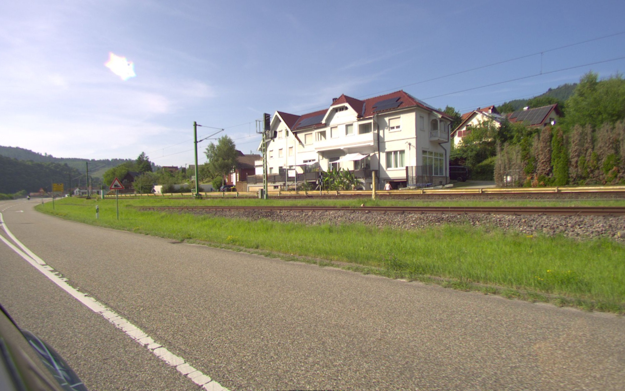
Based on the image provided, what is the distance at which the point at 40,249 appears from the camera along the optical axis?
34.3 feet

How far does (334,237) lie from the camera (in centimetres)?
952

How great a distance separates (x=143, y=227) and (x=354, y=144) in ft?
88.8

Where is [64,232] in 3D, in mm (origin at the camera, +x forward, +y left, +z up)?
(16039, 11994, -1847)

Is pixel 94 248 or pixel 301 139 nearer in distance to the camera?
pixel 94 248

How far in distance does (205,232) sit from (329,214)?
197 inches

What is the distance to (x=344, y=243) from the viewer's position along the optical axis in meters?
8.85

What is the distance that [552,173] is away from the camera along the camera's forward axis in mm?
21842

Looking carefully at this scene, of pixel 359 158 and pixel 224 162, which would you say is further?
pixel 224 162

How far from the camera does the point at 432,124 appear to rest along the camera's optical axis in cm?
3842

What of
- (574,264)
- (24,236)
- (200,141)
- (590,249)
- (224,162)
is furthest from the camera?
(224,162)

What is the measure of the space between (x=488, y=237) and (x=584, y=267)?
3063 mm

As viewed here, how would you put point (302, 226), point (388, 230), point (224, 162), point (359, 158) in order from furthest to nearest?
1. point (224, 162)
2. point (359, 158)
3. point (302, 226)
4. point (388, 230)

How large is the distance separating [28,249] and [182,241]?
15.1 ft

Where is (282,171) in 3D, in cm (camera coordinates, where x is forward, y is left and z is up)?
(4522, 357, 311)

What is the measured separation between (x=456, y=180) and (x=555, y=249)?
37.6 m

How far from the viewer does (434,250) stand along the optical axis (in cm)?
711

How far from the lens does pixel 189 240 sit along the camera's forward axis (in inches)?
459

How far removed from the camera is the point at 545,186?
21.9 meters

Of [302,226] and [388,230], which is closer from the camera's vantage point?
[388,230]

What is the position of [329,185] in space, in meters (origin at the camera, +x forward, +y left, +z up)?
(36.46, -2.42, 0.95)

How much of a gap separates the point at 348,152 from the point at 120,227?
28.2 meters

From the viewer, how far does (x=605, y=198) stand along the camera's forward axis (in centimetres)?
1229
